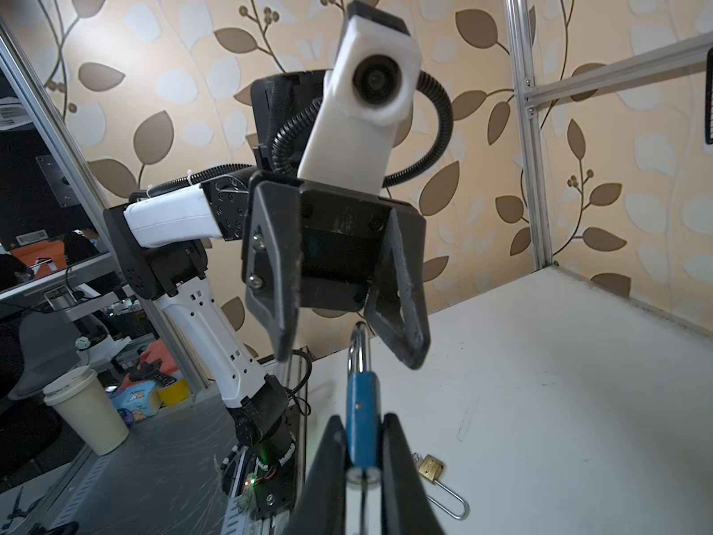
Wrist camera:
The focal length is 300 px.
need distance the surface at (557, 247) to the brass padlock at (430, 467)
a) 34.5 centimeters
b) 66.8 centimeters
c) 129.3 centimeters
d) 17.8 centimeters
b
distance from camera to the brass padlock at (430, 467)?
a) 73.5 centimeters
b) 44.0 centimeters
b
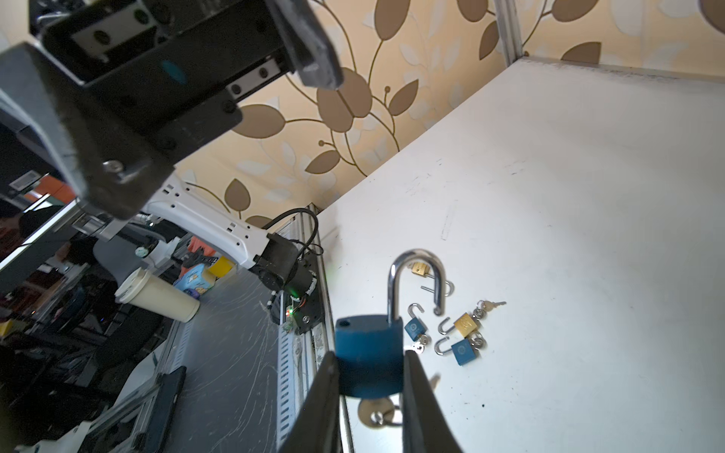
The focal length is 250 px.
need distance the surface at (171, 99) to the blue padlock at (368, 353)
a) 3.9 centimeters
b) 16.5 centimeters
c) 33.8 centimeters
d) 8.0 centimeters
b
distance from camera to the blue padlock at (368, 353)?
a) 8.7 centimeters
b) 4.6 centimeters
a
